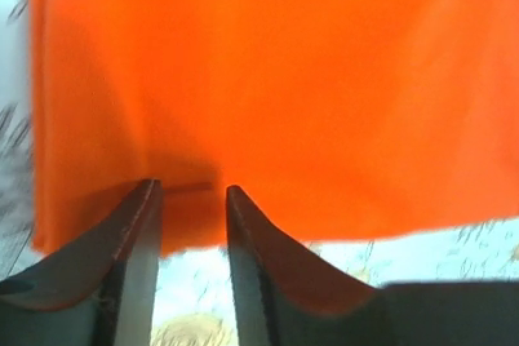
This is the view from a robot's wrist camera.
Input: Is the target, the orange cloth at pixel (349, 18), left or right of where the fingers are?
Output: right
Input: How far forward, along the gripper's axis, is the orange cloth at pixel (349, 18) from the tips of the jaws?
Output: about 4.0 centimetres
